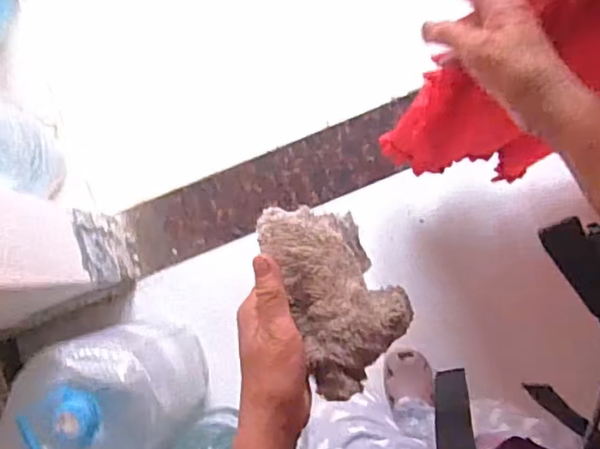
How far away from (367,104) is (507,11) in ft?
3.43

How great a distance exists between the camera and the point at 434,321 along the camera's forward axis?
1.38 m

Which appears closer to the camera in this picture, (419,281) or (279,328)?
(279,328)

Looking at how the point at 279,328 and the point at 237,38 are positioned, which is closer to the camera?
the point at 279,328

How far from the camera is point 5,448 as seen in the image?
3.063ft

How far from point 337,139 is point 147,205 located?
17.87 inches

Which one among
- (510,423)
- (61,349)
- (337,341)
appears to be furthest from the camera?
(61,349)

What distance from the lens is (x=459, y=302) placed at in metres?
1.34

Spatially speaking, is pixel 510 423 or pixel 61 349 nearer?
pixel 510 423

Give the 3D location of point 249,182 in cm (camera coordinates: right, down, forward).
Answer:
(-11.6, -9.4, 136.7)

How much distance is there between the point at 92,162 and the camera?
1.48 m

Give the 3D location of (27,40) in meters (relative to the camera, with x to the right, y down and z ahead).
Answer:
(-0.656, -0.442, 1.447)

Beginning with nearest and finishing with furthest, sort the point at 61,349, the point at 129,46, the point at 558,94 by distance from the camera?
the point at 558,94 → the point at 61,349 → the point at 129,46

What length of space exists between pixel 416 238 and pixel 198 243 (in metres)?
0.49

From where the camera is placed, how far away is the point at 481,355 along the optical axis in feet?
4.37

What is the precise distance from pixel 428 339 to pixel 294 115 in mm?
641

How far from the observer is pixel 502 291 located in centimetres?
128.1

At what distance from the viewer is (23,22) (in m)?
1.44

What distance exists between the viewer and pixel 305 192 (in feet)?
4.50

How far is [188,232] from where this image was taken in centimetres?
136.8

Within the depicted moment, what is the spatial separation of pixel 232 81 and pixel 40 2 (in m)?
0.49

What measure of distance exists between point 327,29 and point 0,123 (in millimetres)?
787

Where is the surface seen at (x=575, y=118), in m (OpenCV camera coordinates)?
(0.177, -0.068, 0.388)
